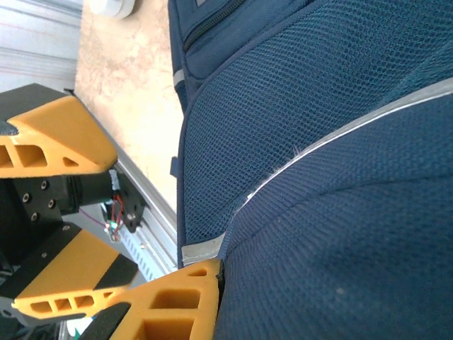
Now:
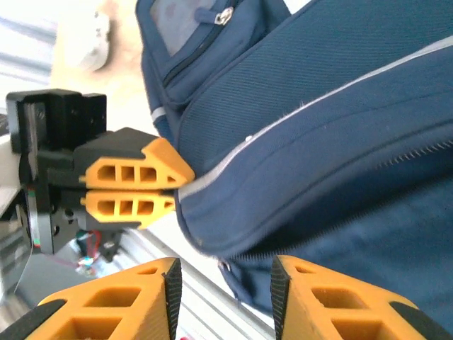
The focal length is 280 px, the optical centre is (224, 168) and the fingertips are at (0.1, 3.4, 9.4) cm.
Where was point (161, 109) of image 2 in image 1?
[182, 72]
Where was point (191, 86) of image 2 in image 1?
[214, 59]
